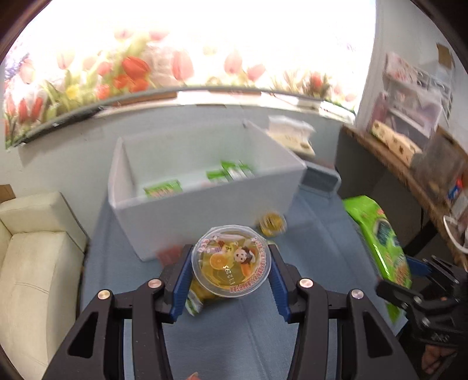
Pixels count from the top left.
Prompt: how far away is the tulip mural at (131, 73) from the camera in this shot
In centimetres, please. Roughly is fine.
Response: approximately 33 cm

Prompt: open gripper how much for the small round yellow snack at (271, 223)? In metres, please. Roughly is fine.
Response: approximately 0.05 m

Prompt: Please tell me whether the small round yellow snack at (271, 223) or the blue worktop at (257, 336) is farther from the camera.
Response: the small round yellow snack

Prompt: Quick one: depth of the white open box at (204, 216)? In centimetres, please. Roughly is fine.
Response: approximately 24 cm

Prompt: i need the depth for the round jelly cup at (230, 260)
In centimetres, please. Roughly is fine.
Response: approximately 10 cm

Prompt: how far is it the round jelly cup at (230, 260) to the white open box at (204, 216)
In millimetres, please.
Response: approximately 150 mm

